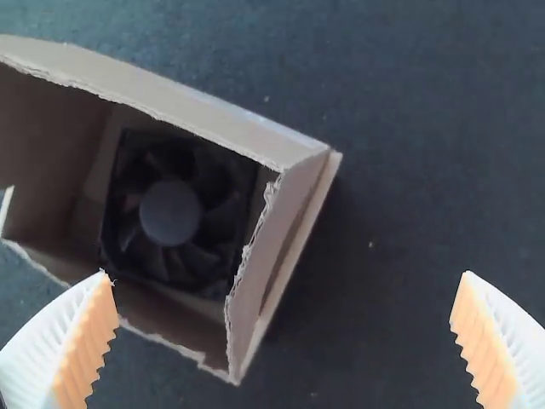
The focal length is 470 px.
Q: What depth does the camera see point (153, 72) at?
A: I'd estimate 327 mm.
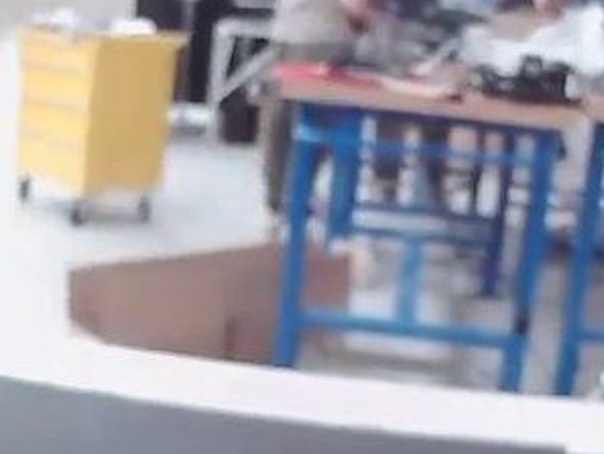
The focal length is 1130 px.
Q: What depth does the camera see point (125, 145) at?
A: I'd estimate 4978 mm.
